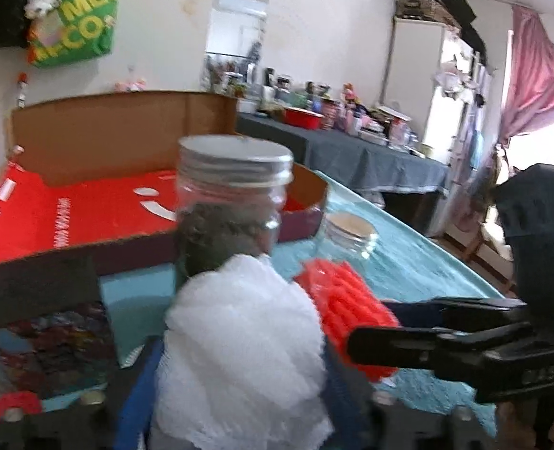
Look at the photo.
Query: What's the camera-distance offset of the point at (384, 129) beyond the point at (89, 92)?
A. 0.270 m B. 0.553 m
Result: B
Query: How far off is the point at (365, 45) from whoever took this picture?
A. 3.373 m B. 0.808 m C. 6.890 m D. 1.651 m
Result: D
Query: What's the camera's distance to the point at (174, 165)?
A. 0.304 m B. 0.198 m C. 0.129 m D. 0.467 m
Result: D
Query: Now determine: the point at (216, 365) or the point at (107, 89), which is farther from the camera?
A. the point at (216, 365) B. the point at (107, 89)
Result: B
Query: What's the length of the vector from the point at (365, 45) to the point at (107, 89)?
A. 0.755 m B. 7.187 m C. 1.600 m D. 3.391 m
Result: C
